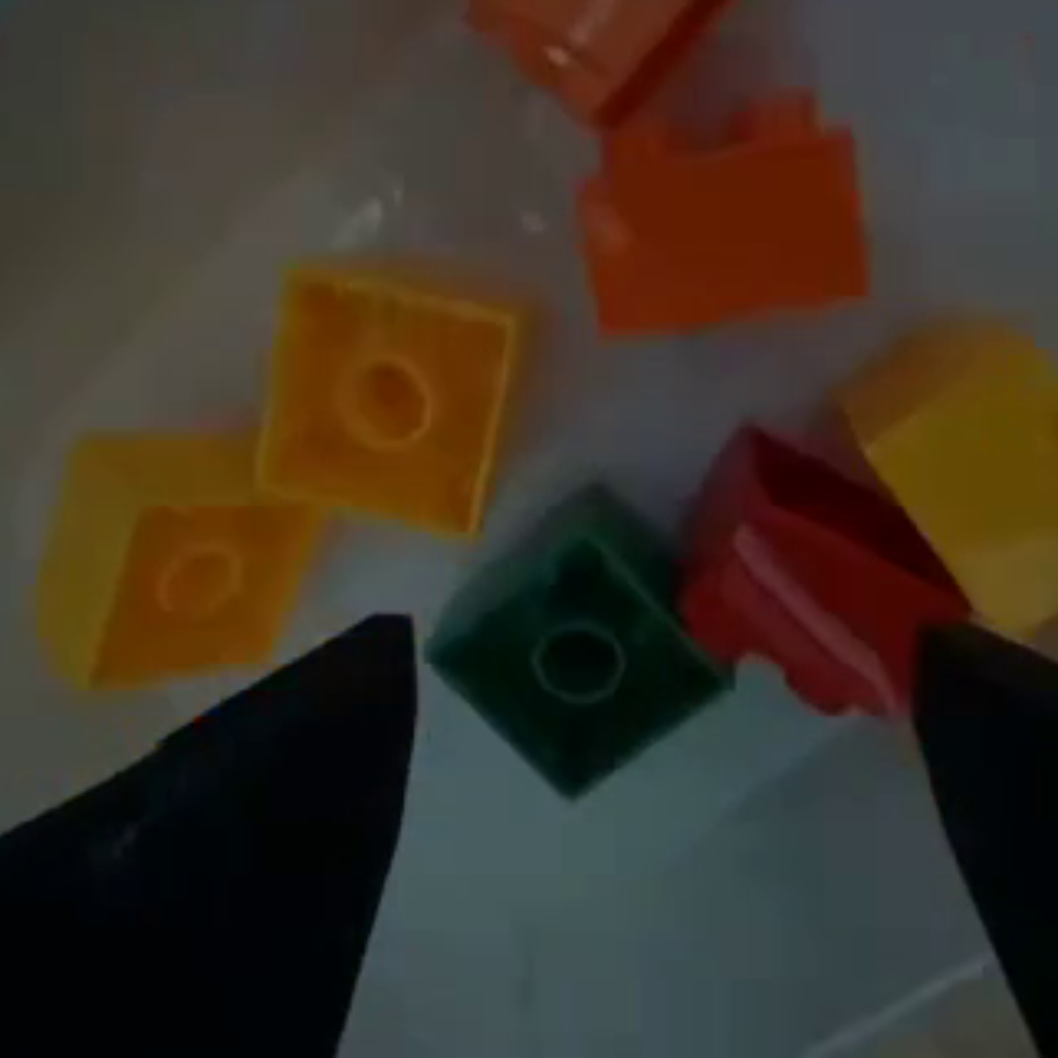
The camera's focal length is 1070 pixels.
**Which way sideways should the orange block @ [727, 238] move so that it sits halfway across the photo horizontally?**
Left.

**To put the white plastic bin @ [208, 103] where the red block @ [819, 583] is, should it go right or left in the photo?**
Right.

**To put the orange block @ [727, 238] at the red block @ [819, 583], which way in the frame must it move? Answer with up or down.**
Down.

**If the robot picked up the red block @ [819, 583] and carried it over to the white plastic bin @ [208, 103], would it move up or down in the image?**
Up.

